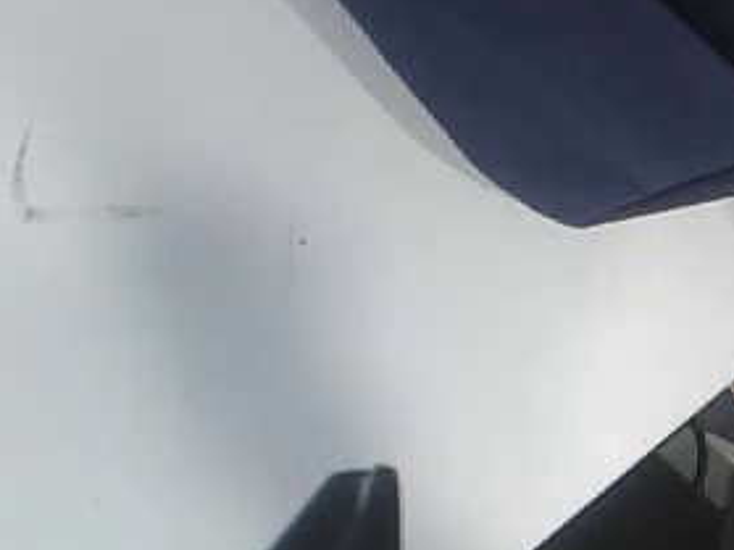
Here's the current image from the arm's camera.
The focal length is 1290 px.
Query: what is distance of the point at [182, 138] to the camera
Result: 12.6 inches.
Query: what is distance of the point at [577, 390] to the camera
Result: 14.0 inches.
Query: what is distance of the point at [690, 367] to the camera
Result: 14.4 inches.
